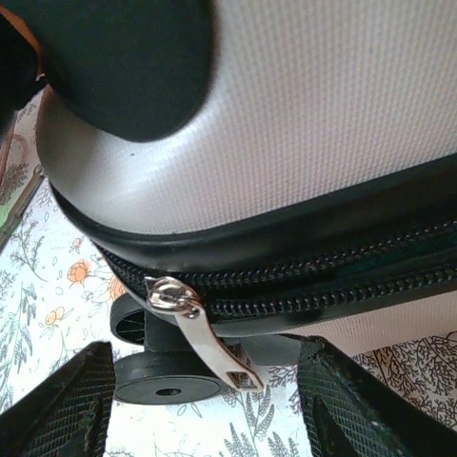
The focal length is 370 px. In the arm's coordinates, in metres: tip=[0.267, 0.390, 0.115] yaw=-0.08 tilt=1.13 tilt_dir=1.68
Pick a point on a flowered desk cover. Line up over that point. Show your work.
Flowered desk cover: at (41, 307)
Going straight down, the gripper lands at: (206, 356)
Error right in the image ~ -0.175 m
Error up in the image ~ 0.087 m
Image right, in the arm's axes = (cos(yaw), sin(yaw)) = (cos(-0.08), sin(-0.08)) = (0.997, -0.080)
Image up, in the arm's axes = (-sin(yaw), cos(yaw)) = (0.080, 0.997)
Move = error right * image right + error up * image up = -0.175 * (0.997, -0.080) + 0.087 * (0.080, 0.997) = (-0.168, 0.101) m
New position = tip + move = (0.267, 0.390) + (-0.168, 0.101) = (0.099, 0.491) m
Length of the move = sqrt((-0.168)**2 + 0.101**2) = 0.196 m
Lined up before the move (within 0.02 m)? 0.196 >= 0.02, so no
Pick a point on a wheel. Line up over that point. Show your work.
Wheel: at (151, 378)
Going straight down, the gripper lands at: (206, 356)
Error right in the image ~ -0.047 m
Error up in the image ~ 0.012 m, after correcting for the viewing angle (in raw pixels, the point is below the landing spot)
Image right, in the arm's axes = (cos(yaw), sin(yaw)) = (cos(-0.08), sin(-0.08)) = (0.997, -0.080)
Image up, in the arm's axes = (-sin(yaw), cos(yaw)) = (0.080, 0.997)
Move = error right * image right + error up * image up = -0.047 * (0.997, -0.080) + 0.012 * (0.080, 0.997) = (-0.046, 0.016) m
New position = tip + move = (0.267, 0.390) + (-0.046, 0.016) = (0.221, 0.406) m
Length of the move = sqrt((-0.046)**2 + 0.016**2) = 0.049 m
Lined up before the move (within 0.02 m)? 0.049 >= 0.02, so no
